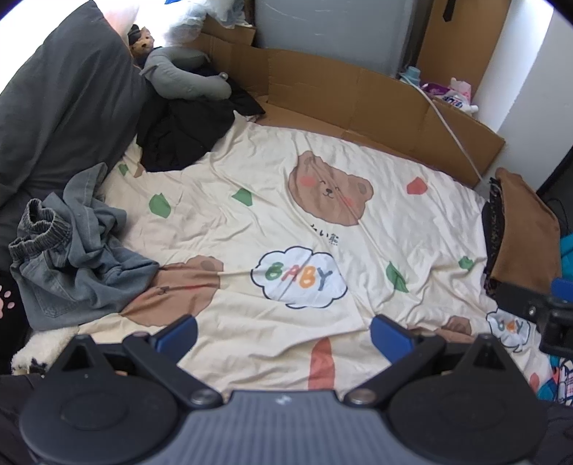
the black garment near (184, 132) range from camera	26 inches
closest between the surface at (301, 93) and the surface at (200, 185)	the surface at (200, 185)
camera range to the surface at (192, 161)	27 inches
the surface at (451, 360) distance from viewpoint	3 inches
